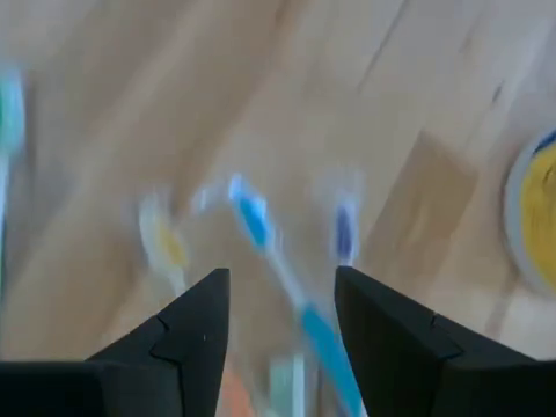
Could you estimate how far pixel (297, 249) is from the camera?
Answer: 18.3cm
what is distance between pixel (444, 312) and pixel (431, 307)
Answer: 0.9cm
How far does pixel (336, 235) sit from pixel (187, 81)?
Answer: 10.3cm
What is the direct line distance between pixel (387, 216) and pixel (242, 371)?
Answer: 10.7cm
Tell which is farther away: pixel (444, 312) or pixel (187, 81).
Answer: Pixel (444, 312)
Pixel (242, 371) — depth?
Answer: 17.0cm
I need to know: is pixel (336, 235) over 40cm from the camera? Return a boolean.
Answer: False
